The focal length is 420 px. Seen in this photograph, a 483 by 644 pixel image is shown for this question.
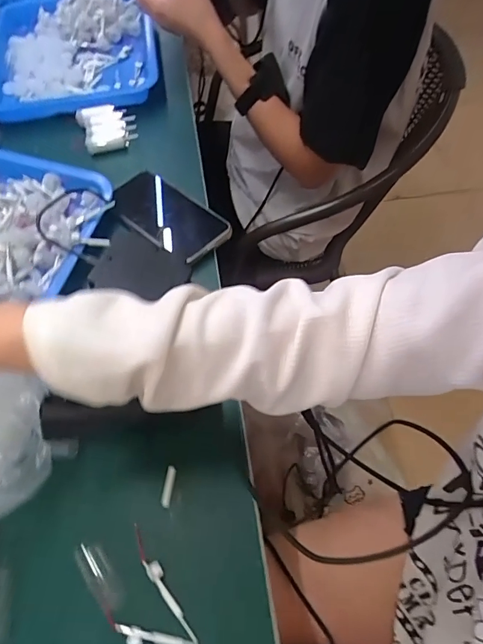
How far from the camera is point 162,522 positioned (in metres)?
0.33

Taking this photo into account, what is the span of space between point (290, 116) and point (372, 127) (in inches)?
9.83

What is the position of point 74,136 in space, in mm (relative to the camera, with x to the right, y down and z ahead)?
(-221, -244, 580)

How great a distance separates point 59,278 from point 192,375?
25.6cm

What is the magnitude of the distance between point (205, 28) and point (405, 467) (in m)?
0.89

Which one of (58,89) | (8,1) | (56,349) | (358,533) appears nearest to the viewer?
(56,349)

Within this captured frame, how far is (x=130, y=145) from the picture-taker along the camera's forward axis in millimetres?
593

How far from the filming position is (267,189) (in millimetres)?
800

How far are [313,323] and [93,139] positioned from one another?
473 millimetres

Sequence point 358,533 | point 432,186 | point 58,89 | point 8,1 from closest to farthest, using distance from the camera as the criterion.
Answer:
point 358,533
point 58,89
point 8,1
point 432,186

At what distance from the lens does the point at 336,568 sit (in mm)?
473

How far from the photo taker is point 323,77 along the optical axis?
64.4 centimetres

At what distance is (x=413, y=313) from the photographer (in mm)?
235

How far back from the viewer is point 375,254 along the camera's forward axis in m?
1.73

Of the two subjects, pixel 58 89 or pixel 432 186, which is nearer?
pixel 58 89

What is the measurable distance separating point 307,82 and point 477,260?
515 mm

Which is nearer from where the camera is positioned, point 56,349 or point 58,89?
point 56,349

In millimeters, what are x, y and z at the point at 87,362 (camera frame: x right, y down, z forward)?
(-87, 23, 240)

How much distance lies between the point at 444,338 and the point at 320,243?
2.131ft

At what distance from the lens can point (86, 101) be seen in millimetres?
610

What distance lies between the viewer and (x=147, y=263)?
1.329 feet

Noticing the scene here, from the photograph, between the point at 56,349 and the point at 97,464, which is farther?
the point at 97,464

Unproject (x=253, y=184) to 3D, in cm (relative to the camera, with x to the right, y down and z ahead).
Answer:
(2.3, -25.5, 81.4)
